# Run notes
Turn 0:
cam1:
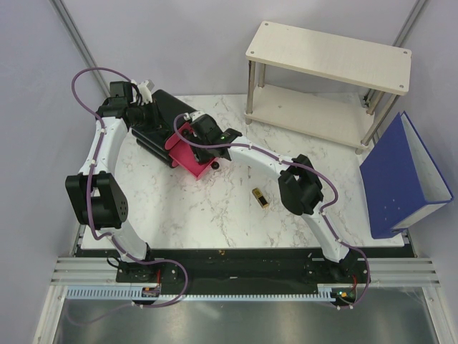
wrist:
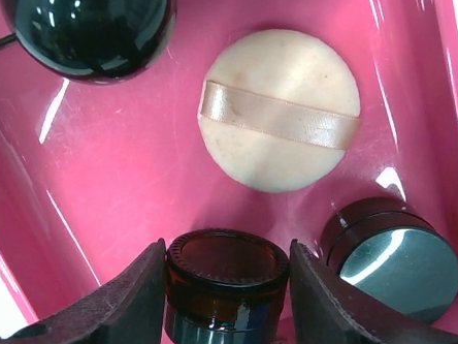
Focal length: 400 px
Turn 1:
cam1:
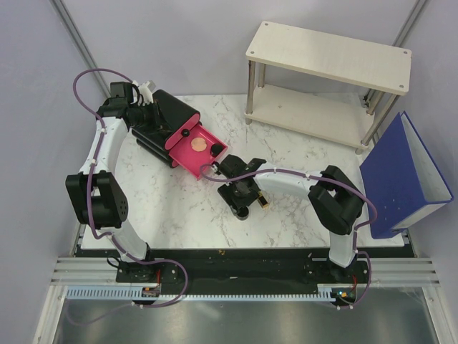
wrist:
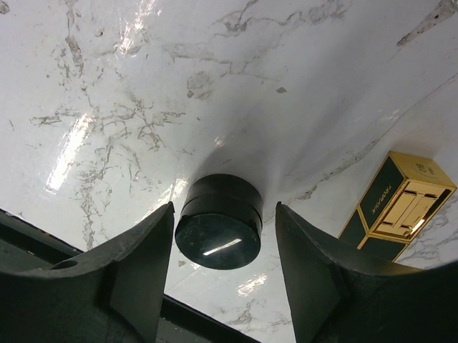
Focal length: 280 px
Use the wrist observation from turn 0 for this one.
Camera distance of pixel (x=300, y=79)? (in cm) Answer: 14.5
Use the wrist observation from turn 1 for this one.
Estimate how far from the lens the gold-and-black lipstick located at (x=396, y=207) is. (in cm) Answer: 13.1
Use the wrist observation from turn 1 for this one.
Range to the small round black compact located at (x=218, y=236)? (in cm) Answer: 14.0
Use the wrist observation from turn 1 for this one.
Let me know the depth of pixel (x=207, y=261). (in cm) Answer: 15.1
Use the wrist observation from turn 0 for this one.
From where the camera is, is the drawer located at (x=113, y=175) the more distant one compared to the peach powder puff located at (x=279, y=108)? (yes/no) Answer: Yes.
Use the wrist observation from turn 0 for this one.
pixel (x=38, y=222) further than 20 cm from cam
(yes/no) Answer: No.
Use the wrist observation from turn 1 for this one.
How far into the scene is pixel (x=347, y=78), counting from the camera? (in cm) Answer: 12.0
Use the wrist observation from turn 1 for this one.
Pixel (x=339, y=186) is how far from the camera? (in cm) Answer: 15.3
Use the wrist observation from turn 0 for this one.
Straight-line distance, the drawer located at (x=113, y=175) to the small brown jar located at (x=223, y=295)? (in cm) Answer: 7.4
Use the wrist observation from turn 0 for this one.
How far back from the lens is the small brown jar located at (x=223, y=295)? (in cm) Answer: 12.3
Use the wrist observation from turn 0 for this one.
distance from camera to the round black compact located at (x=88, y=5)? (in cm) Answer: 6.7
